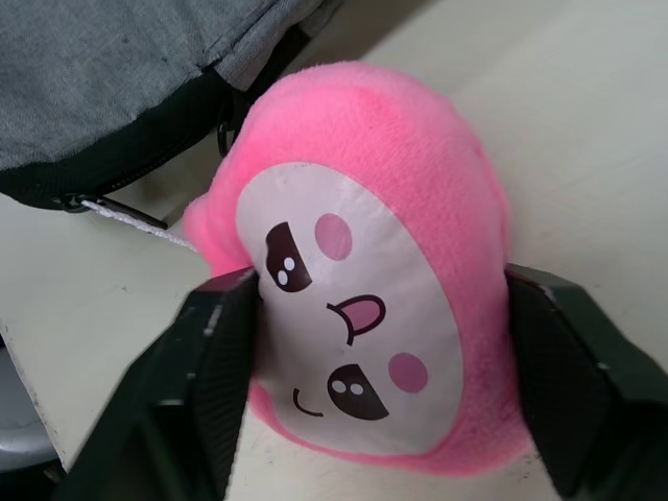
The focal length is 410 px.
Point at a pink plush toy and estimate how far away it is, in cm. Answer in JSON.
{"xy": [356, 190], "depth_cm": 7.6}
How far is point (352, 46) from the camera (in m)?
0.131
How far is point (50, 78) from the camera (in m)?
0.115
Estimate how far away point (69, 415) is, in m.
0.135
